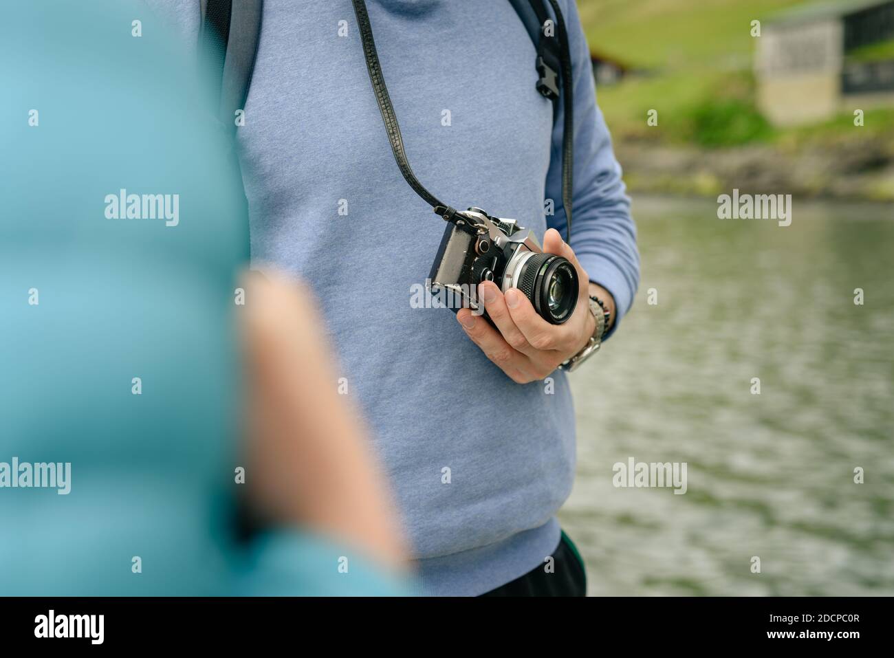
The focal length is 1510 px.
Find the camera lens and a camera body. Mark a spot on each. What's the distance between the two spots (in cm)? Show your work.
Camera lens: pixel (549, 285), depth ≈ 123.3 cm
Camera body: pixel (500, 267), depth ≈ 127.7 cm
Offset in the image plane ≈ 4.1 cm
Depth offset = 127.7 - 123.3 = 4.4 cm
Straight-line distance = √(offset in the image plane² + depth offset²) = √(4.1² + 4.4²) = 6.0 cm
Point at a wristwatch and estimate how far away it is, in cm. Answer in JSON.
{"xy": [593, 339], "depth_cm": 135.5}
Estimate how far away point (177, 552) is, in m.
0.670
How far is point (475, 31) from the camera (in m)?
1.266
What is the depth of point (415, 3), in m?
1.230
